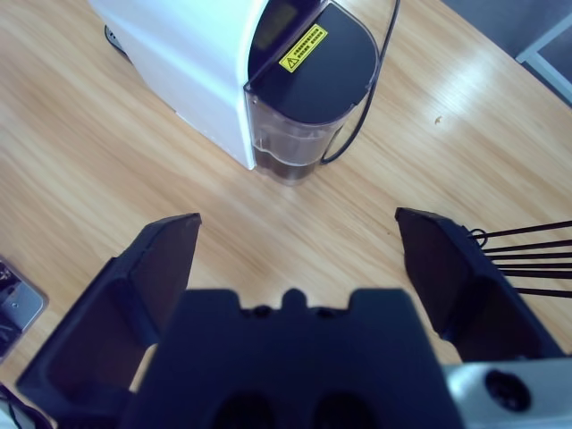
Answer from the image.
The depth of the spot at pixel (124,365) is 77 mm.
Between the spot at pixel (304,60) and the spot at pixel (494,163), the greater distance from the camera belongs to the spot at pixel (494,163).
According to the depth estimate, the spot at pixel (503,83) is 412 mm from the camera.
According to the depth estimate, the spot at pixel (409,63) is 398 mm from the camera.
